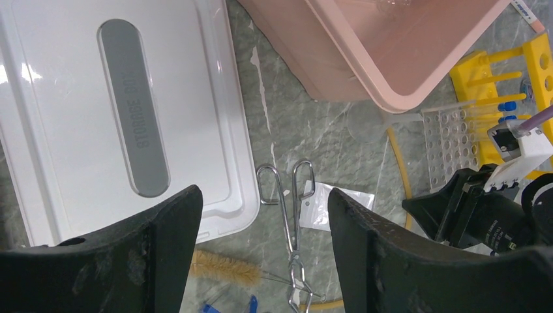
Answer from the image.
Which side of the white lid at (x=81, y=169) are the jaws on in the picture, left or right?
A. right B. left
A
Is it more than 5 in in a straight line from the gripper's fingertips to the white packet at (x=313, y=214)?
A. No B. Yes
B
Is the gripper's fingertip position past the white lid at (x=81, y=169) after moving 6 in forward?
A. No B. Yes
B
